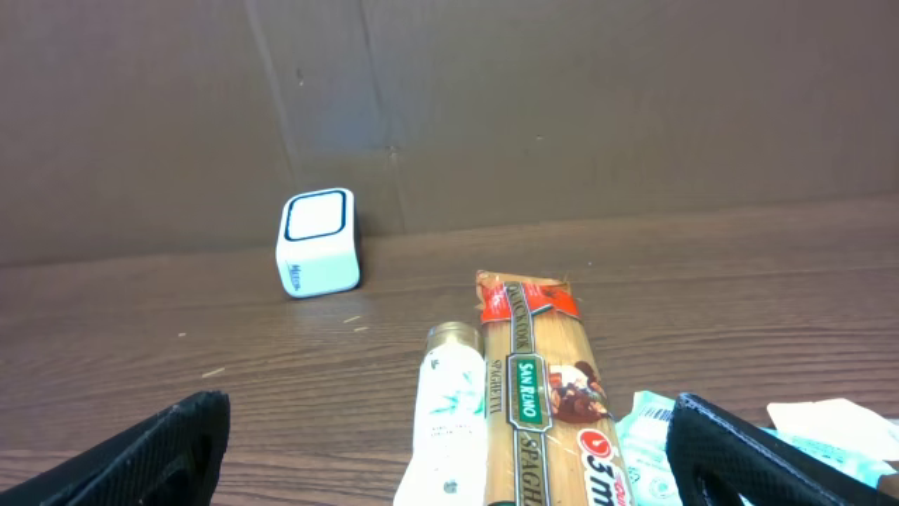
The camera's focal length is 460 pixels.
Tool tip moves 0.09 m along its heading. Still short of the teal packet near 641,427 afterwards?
yes
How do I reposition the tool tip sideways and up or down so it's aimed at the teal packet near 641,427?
right 0.120 m, down 0.145 m
